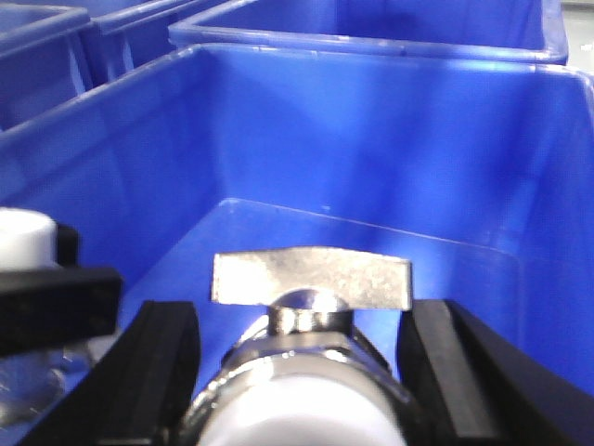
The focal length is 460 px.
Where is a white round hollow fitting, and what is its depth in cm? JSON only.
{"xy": [302, 409], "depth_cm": 8.0}
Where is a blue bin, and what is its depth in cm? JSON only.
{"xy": [462, 22], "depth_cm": 75.1}
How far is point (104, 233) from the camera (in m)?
0.346
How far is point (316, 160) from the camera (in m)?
0.438
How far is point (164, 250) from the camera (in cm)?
42.1
